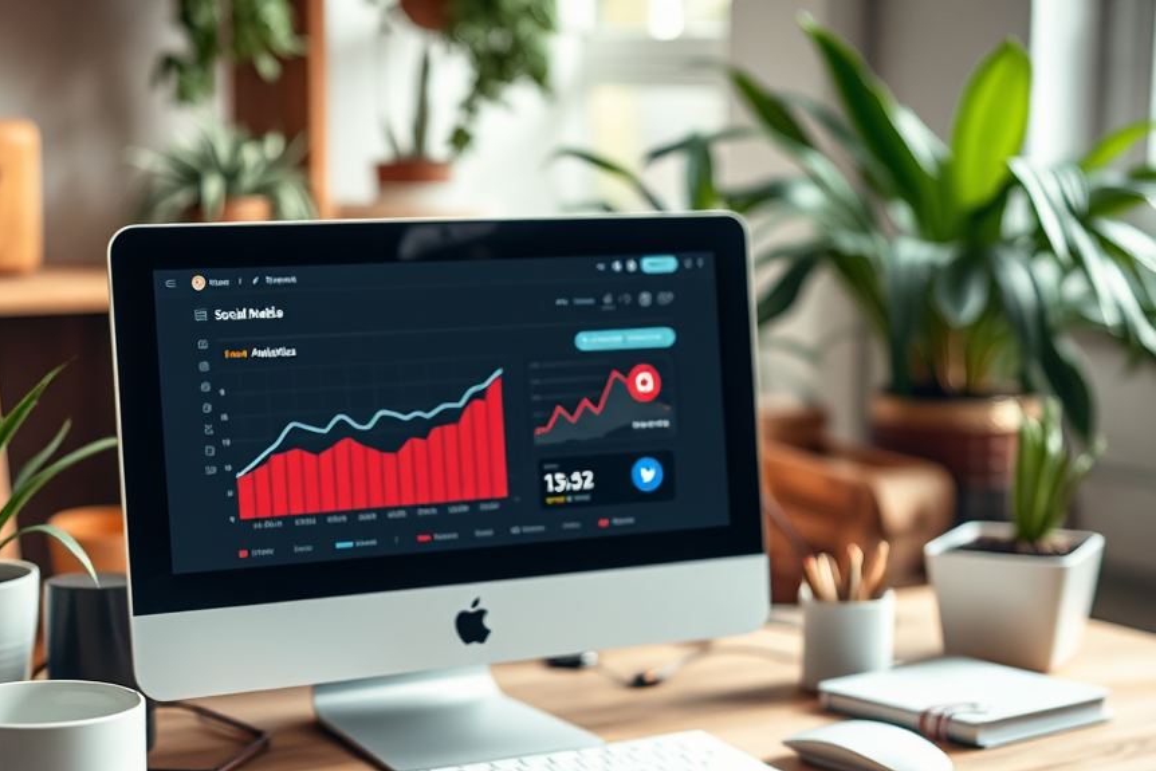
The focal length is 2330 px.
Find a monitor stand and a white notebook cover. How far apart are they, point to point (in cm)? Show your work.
Monitor stand: at (441, 720), depth ≈ 151.7 cm
White notebook cover: at (964, 688), depth ≈ 155.4 cm
Gap in the image plane ≈ 34.9 cm
Depth gap = 155.4 - 151.7 = 3.7 cm
Total distance = √(gap in the image plane² + depth gap²) = √(34.9² + 3.7²) = 35.1 cm
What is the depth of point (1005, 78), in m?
2.22
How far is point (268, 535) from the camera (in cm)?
142.6
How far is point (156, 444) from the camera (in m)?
1.40
